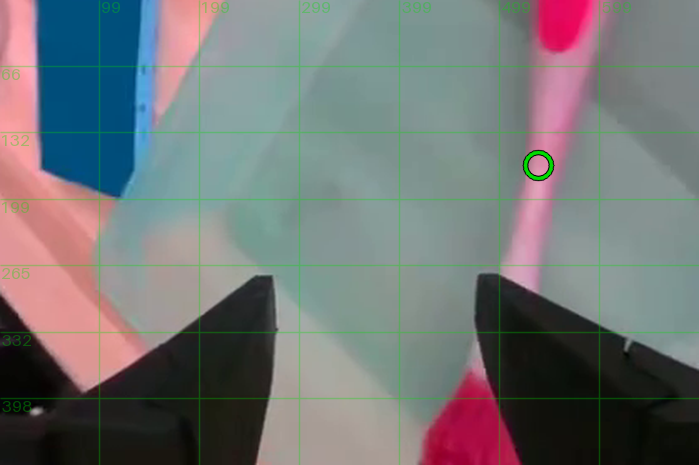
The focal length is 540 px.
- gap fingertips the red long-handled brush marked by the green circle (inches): 4
